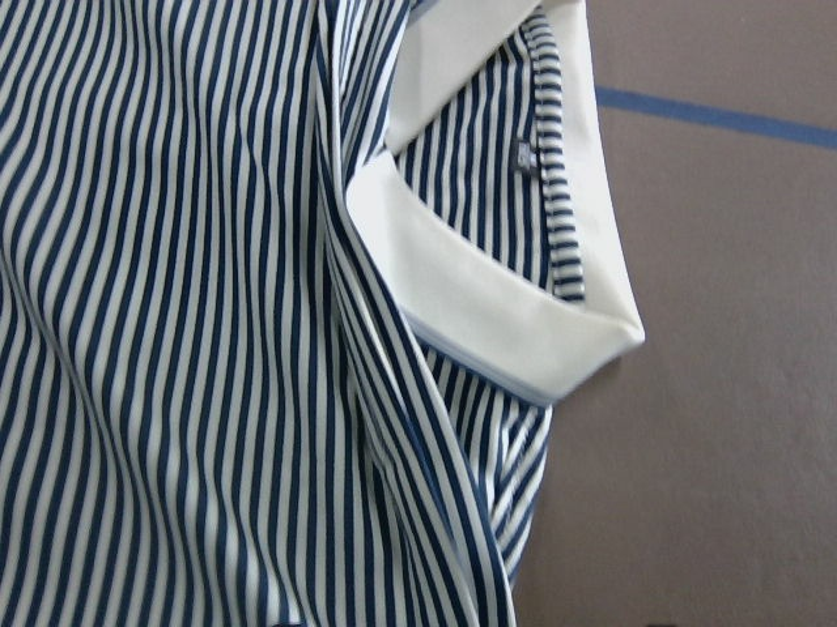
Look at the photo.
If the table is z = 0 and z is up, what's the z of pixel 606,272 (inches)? 0.6 inches
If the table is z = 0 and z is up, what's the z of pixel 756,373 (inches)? 0.0 inches
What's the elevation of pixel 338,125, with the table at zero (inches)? 0.6 inches
